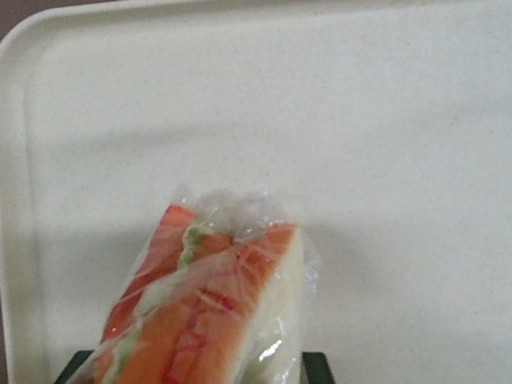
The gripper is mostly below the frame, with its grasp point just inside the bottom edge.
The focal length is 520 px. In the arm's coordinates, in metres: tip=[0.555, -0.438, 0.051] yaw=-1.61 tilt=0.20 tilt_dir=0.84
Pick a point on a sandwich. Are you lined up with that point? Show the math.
Sandwich: pixel (199, 320)
Where the gripper would land: (203, 372)
Gap right in the picture ≈ 0.003 m
Gap up in the picture ≈ 0.021 m
Picture right, in the arm's axes = (cos(yaw), sin(yaw)) = (cos(-1.61), sin(-1.61)) = (-0.039, -0.999)
Picture up, in the arm's axes = (-sin(yaw), cos(yaw)) = (0.999, -0.039)
Move = gap right × picture right + gap up × picture up = 0.003 × (-0.039, -0.999) + 0.021 × (0.999, -0.039) = (0.021, -0.004) m
Target = tip + move = (0.555, -0.438) + (0.021, -0.004) = (0.576, -0.442) m
Distance to move = √(0.021² + (-0.004)²) = 0.021 m
Lined up (within 0.02 m)? 0.021 ≥ 0.02, so no
